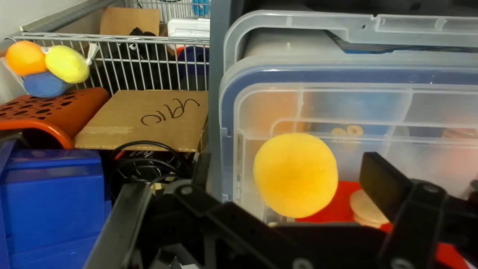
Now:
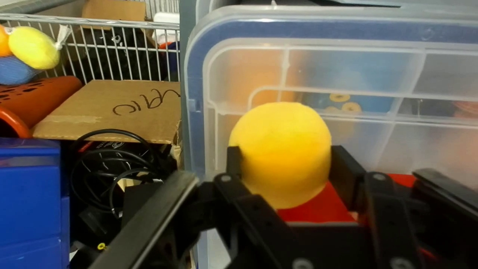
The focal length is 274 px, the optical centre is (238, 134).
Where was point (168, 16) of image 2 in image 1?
[182, 22]
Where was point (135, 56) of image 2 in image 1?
[157, 68]
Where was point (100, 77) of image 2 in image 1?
[124, 88]
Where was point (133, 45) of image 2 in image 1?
[155, 58]
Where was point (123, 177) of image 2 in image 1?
[155, 182]
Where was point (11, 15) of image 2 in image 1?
[45, 34]
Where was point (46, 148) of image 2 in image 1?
[90, 158]
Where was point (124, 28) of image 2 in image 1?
[147, 44]
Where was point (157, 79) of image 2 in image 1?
[176, 88]
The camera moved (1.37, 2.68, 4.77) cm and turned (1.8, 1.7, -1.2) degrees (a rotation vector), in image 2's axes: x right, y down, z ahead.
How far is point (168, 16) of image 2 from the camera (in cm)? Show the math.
Same point in image 1: (182, 22)
Lens distortion: small
Without the rotation = (182, 22) rotated by (-1.8, -1.7, 1.2) degrees = (176, 30)
Shift in y = 30 - 16 = 14 px
Pixels from centre = 30 - 134 = -104 px
Depth = (focal length * move down - pixels from centre * move ahead) / shift = (274 * 2.68 - (-104) * 4.77) / 14 = (734.32 - (-496.08)) / 14 = 1230.4 / 14 = 87.9 cm
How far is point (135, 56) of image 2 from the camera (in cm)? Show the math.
Same point in image 1: (157, 68)
Lens distortion: small
Without the rotation = (157, 68) rotated by (-1.8, -1.7, 1.2) degrees = (150, 75)
Shift in y = 75 - 56 = 19 px
Pixels from centre = 75 - 134 = -59 px
Depth = (focal length * move down - pixels from centre * move ahead) / shift = (274 * 2.68 - (-59) * 4.77) / 19 = (734.32 - (-281.43)) / 19 = 1015.75 / 19 = 53.5 cm
